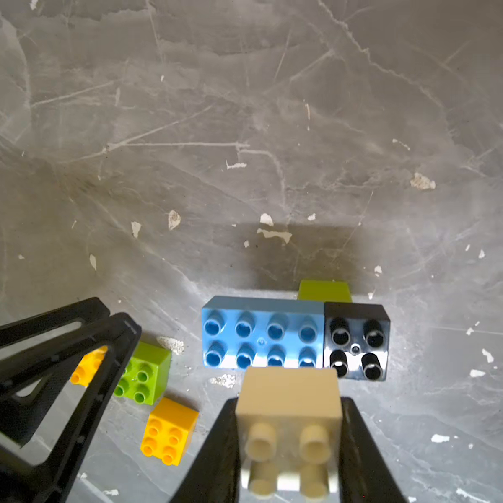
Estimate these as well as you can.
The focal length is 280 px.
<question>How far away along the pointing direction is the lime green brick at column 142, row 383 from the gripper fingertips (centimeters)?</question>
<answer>The lime green brick at column 142, row 383: 8 cm.</answer>
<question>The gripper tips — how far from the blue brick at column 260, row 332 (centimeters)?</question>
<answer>5 cm in a straight line.</answer>
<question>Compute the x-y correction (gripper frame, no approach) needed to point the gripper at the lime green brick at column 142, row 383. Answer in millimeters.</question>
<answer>Go 104 mm to the left and 83 mm down.</answer>
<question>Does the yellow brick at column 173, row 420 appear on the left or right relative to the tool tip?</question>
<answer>The yellow brick at column 173, row 420? left.</answer>
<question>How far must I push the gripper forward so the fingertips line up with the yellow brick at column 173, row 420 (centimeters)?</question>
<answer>Something like 7 cm.</answer>
